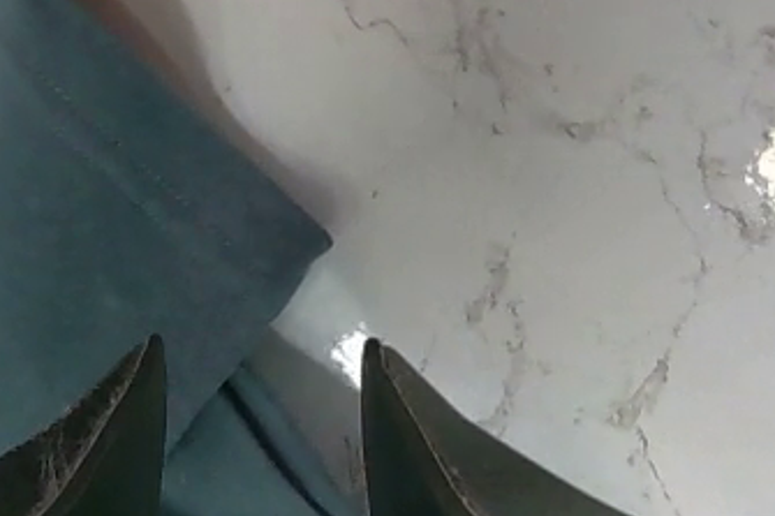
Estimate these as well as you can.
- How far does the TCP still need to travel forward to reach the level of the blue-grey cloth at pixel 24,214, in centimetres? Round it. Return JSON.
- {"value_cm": 5}
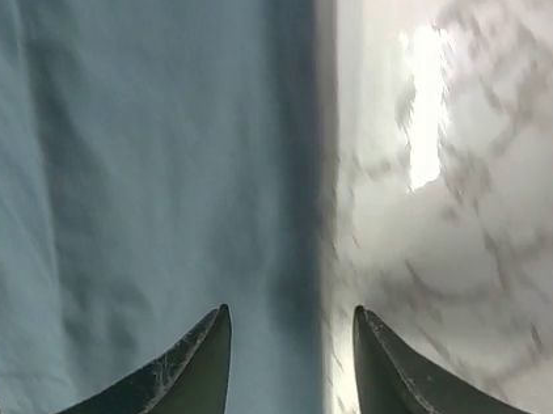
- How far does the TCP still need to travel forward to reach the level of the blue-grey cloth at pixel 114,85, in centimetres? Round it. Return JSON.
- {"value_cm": 8}
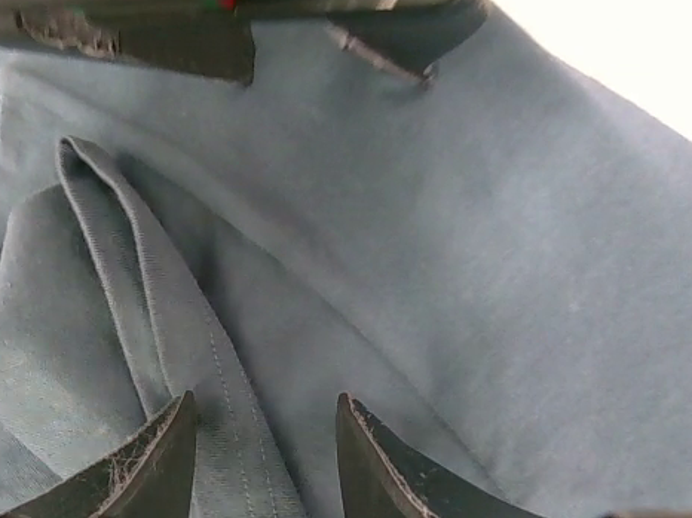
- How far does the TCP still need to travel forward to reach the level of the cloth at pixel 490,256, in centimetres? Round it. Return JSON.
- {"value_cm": 3}
